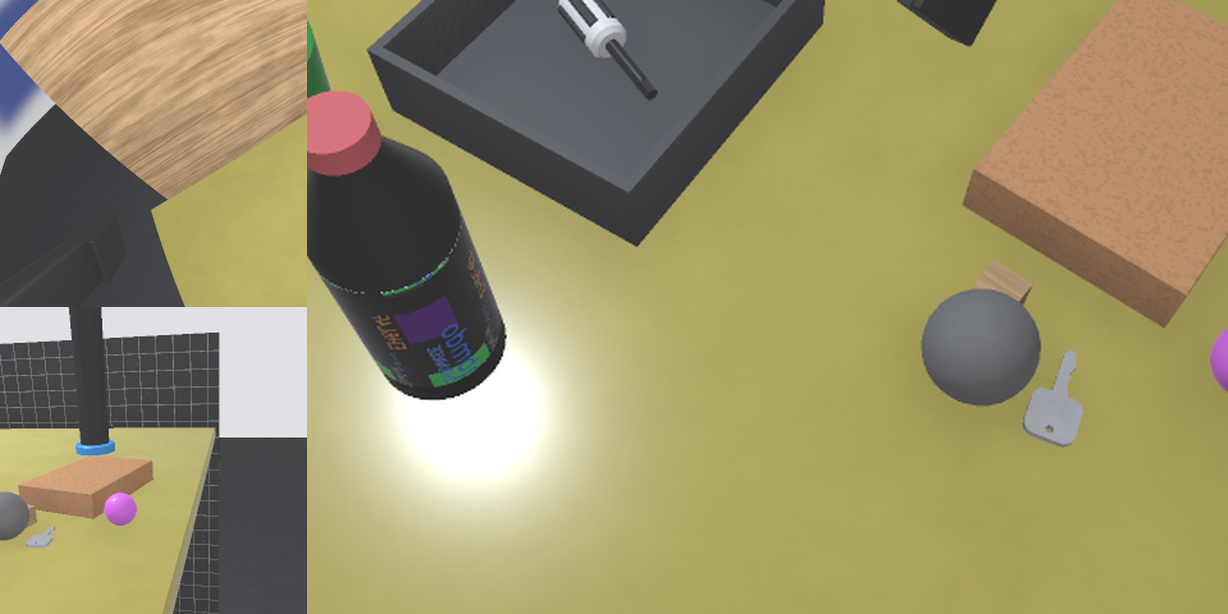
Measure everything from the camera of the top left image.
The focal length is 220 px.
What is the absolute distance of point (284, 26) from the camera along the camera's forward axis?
38.4 cm

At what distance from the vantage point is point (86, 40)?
0.356 m

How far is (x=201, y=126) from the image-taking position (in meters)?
0.549

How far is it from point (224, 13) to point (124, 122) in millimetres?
313

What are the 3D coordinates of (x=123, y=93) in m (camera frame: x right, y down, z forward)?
(-0.065, -0.121, 0.448)

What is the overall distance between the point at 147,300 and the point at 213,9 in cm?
144.6

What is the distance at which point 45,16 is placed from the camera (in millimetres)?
308

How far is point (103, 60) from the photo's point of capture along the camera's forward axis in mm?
390

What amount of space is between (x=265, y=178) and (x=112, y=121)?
354 mm

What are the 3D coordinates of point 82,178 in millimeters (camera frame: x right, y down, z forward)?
(-754, 250, 2242)

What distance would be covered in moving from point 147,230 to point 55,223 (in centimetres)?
123.1

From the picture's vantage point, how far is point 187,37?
0.387m

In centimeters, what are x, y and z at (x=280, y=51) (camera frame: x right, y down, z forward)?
(29.4, -25.5, 43.0)

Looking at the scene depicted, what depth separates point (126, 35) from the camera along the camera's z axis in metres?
0.365

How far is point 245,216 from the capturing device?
392mm

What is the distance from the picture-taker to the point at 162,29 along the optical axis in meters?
0.368
